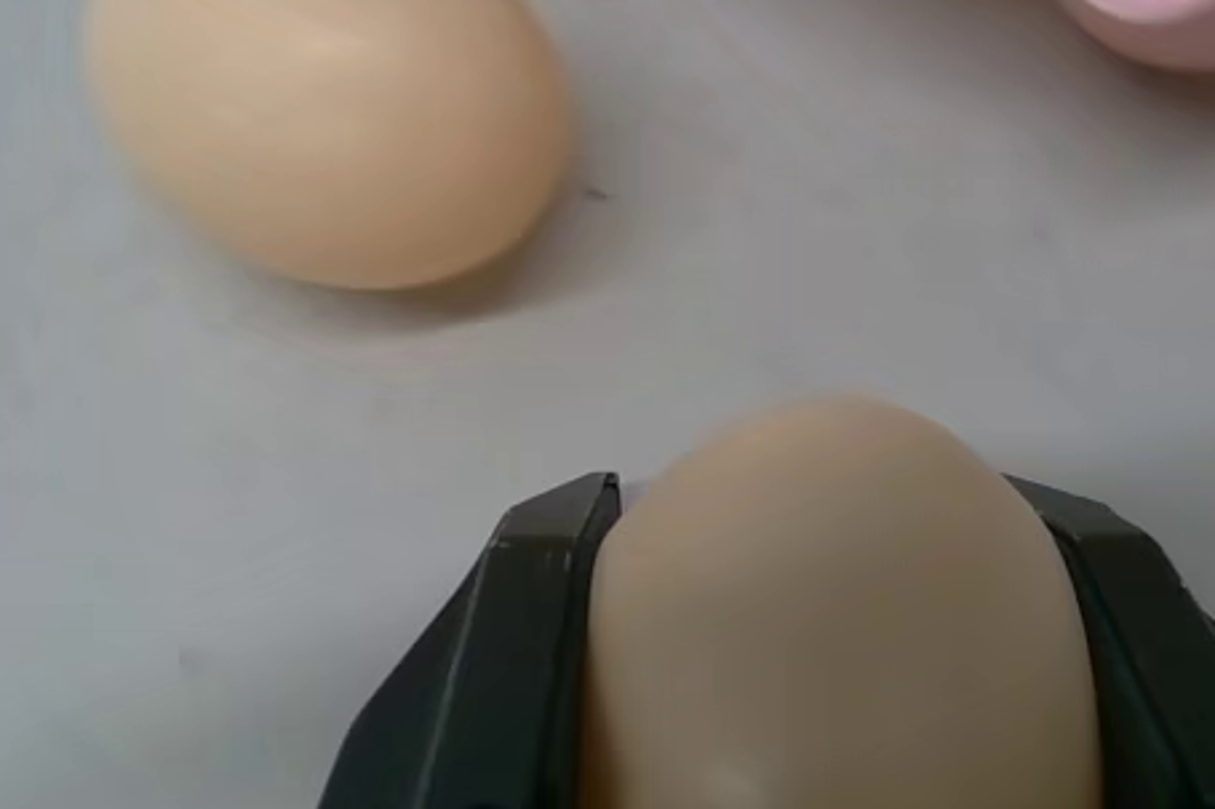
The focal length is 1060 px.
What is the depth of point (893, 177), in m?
0.11
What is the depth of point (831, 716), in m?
0.06
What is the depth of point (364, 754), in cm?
6.5
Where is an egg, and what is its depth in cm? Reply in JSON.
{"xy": [842, 746], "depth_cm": 6.3}
